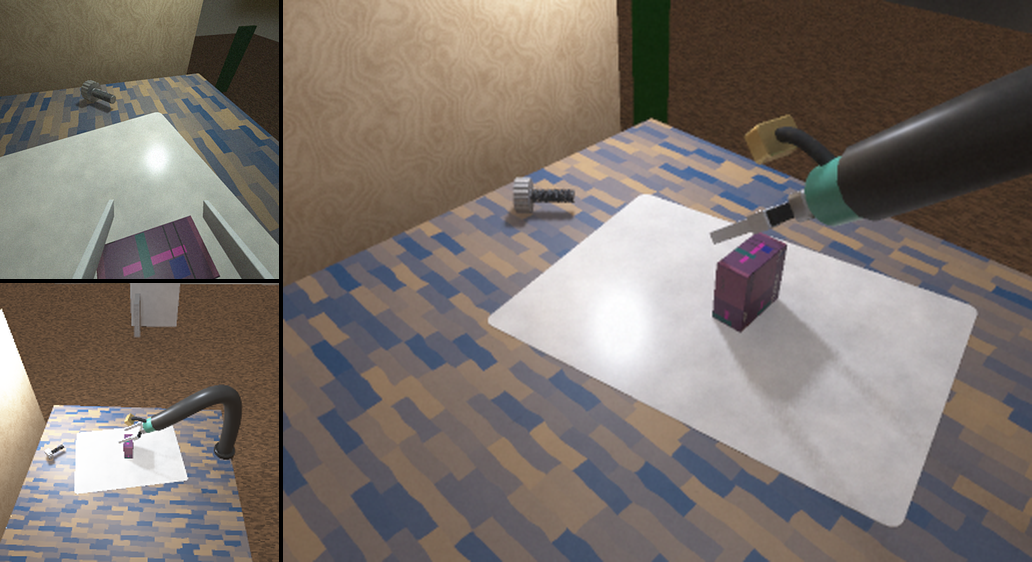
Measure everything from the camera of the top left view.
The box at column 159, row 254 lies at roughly 10.5 cm from the camera.
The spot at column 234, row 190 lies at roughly 21.9 cm from the camera.
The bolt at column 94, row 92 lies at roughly 34.8 cm from the camera.
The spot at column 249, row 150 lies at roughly 26.8 cm from the camera.
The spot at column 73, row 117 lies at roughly 33.3 cm from the camera.
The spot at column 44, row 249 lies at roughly 17.1 cm from the camera.
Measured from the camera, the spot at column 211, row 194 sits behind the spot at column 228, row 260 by 5.0 cm.
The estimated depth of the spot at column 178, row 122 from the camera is 31.9 cm.
